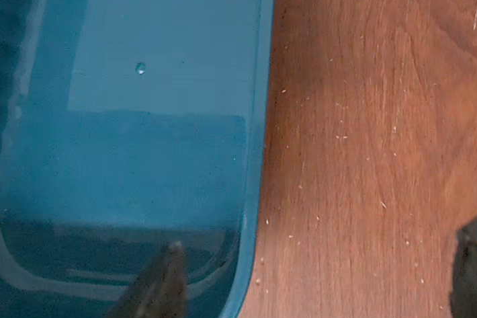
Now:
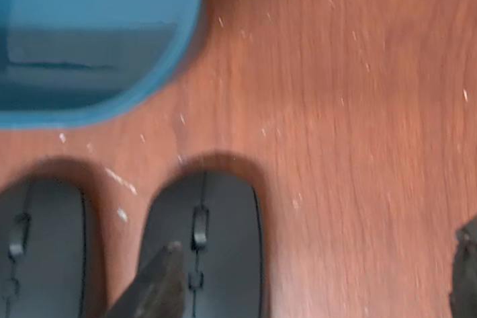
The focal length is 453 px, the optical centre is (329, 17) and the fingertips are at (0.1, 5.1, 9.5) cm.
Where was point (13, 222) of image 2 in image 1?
out of view
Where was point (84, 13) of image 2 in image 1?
[133, 211]
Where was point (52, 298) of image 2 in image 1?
out of view
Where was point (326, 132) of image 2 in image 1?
out of view
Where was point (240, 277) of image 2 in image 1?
out of view
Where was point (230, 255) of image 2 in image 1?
out of view
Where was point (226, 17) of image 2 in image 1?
[273, 216]
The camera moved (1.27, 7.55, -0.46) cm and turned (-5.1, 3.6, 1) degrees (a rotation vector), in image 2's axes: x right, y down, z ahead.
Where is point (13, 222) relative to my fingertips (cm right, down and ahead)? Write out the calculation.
Match in image 1: out of view, so can't triangulate
Estimated depth ≈ 20.3 cm
Right of the camera ≈ -14.2 cm
Down from the camera ≈ 8.6 cm
Offset = (right, down, depth) − fingertips = (-14.2, 8.6, 20.3) − (0.1, 5.1, 9.5) = (-14.3, 3.5, 10.8) cm
Is that point where the fingertips would close? no
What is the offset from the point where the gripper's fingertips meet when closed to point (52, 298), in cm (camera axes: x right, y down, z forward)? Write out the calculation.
Match in image 1: out of view, so can't triangulate
Estimated depth ≈ 19.2 cm
Right of the camera ≈ -11.8 cm
Down from the camera ≈ 11.2 cm
Offset = (right, down, depth) − fingertips = (-11.8, 11.2, 19.2) − (0.1, 5.1, 9.5) = (-11.9, 6.1, 9.7) cm
Is that point where the fingertips would close? no
